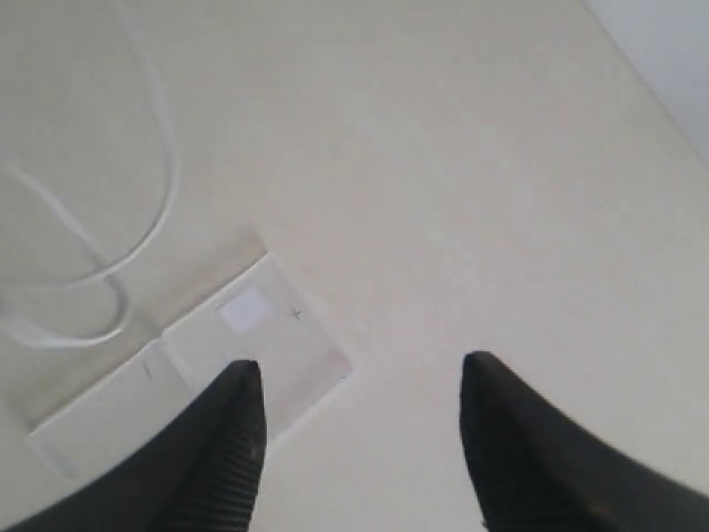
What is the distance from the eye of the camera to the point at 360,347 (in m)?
0.41

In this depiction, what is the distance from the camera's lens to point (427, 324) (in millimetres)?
429

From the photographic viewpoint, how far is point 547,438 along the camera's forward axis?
0.269 feet

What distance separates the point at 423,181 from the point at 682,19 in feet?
0.81

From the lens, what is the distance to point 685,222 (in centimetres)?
50.3

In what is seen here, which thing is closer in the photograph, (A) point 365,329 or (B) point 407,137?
(A) point 365,329

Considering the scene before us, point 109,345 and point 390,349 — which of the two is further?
point 390,349

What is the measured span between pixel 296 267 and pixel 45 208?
176 mm

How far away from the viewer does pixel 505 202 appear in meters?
0.46

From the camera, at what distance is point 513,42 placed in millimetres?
490

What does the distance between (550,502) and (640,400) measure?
0.46 m

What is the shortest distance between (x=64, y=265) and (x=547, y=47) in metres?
0.44

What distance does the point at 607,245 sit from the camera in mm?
479

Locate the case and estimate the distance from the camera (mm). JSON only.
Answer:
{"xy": [266, 334], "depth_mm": 399}

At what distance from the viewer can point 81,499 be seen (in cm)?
7.0

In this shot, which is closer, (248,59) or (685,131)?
(248,59)

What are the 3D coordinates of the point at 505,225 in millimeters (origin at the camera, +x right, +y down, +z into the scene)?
(128, -16, 460)

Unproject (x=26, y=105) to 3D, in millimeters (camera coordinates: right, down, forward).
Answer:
(-228, -97, 384)
